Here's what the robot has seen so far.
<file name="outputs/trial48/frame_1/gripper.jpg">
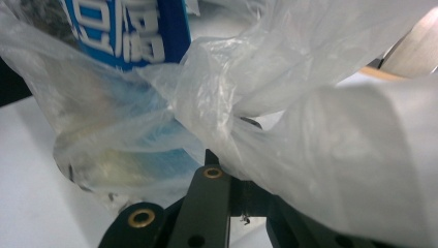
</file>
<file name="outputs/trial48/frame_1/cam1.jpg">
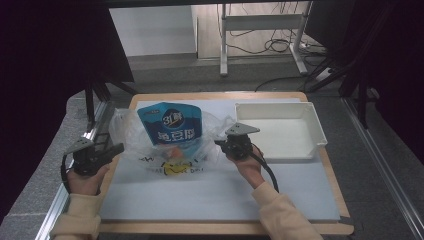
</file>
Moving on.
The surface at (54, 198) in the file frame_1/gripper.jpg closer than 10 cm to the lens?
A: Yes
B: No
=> B
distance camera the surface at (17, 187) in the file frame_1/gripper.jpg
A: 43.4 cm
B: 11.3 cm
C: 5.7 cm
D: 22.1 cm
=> D
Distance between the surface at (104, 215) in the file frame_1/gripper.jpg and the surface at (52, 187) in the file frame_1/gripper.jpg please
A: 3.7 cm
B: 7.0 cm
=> B
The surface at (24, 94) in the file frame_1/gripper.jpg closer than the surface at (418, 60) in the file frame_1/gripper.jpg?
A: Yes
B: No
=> A
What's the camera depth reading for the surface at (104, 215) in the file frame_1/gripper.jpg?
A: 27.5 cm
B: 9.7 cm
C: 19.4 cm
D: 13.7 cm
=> C
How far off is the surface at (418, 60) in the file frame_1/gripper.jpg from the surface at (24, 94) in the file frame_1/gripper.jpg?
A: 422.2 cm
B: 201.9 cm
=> B
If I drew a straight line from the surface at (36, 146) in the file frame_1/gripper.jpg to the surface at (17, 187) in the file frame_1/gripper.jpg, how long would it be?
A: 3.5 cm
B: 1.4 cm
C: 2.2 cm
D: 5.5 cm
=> D
